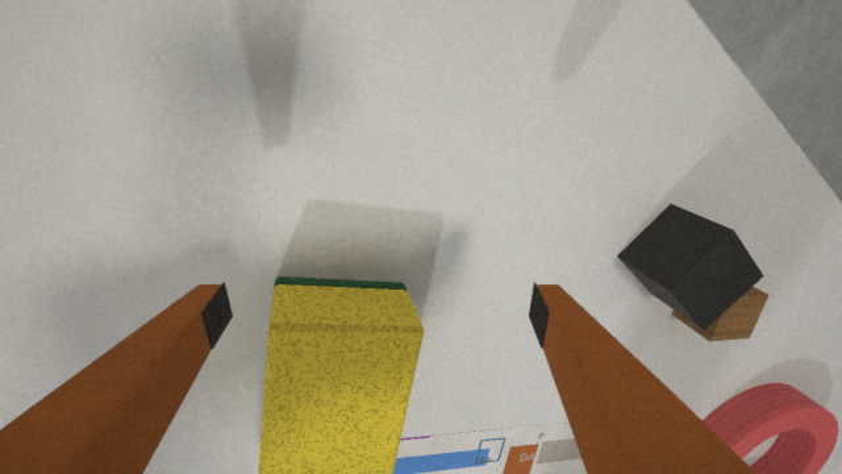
Query: To grab the sponge at (x=337, y=375), do I steer left or right?
Result: Left.
Query: To grab the roll of tape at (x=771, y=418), do I steer left or right?
Result: Right.
Query: To grab the cube at (x=691, y=265), do I steer left or right?
Result: Right.
Query: To grab pixel (x=109, y=195), do I steer left or right?
Result: Left.
Query: To grab pixel (x=608, y=250), do I steer left or right?
Result: Right.
